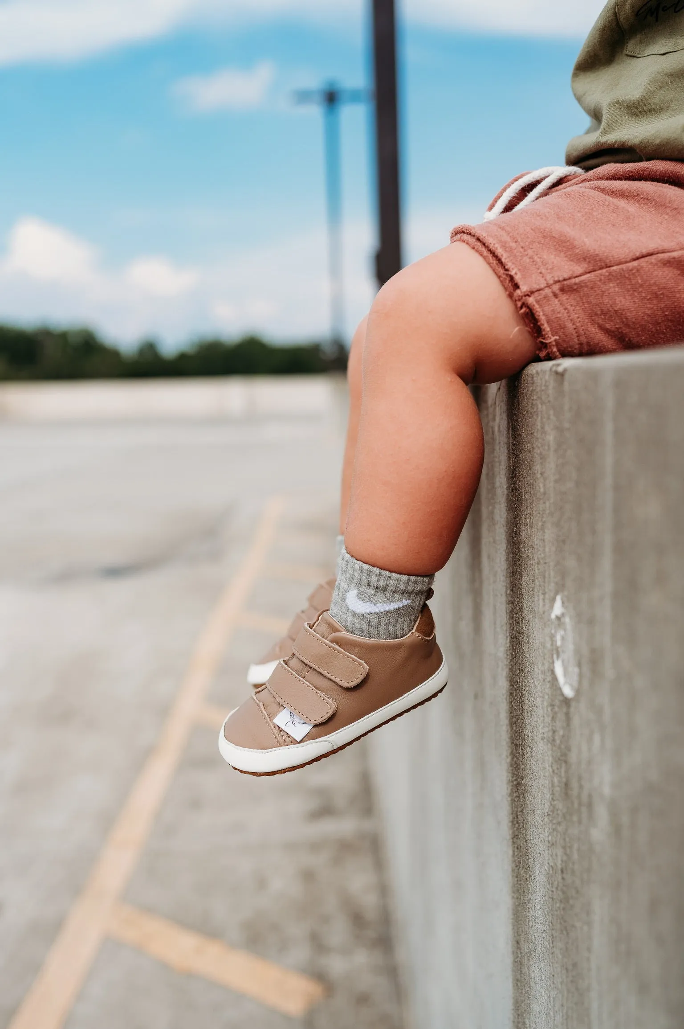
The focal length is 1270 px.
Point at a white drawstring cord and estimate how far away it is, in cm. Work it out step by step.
Location: (536, 192)
Edges: (485, 213), (582, 168)
Span in pixels = √((582 − 485)² + (213 − 168)²) = 107 px
Actual span ≈ 6.1 cm
Depth = focal length × actual span / span in pixels = 1270 × 6.1 / 107 = 72.4 cm
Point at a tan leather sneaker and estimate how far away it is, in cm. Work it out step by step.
Location: (331, 694)
Edges: (220, 750), (436, 643)
Span in pixels = √((436 − 220)² + (750 − 643)²) = 241 px
Actual span ≈ 13.0 cm
Depth = focal length × actual span / span in pixels = 1270 × 13.0 / 241 = 68.5 cm
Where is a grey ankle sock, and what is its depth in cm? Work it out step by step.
Location: (376, 600)
Edges: (334, 591), (421, 608)
Span in pixels = √((421 − 334)² + (608 − 591)²) = 89 px
Actual span ≈ 4.7 cm
Depth = focal length × actual span / span in pixels = 1270 × 4.7 / 89 = 67.1 cm
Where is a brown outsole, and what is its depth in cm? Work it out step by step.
Location: (344, 747)
Edges: (241, 774), (444, 687)
Span in pixels = √((444 − 241)² + (774 − 687)²) = 221 px
Actual span ≈ 12.1 cm
Depth = focal length × actual span / span in pixels = 1270 × 12.1 / 221 = 69.5 cm
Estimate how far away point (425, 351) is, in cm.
64.7
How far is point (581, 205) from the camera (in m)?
0.650
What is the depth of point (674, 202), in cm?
65.2
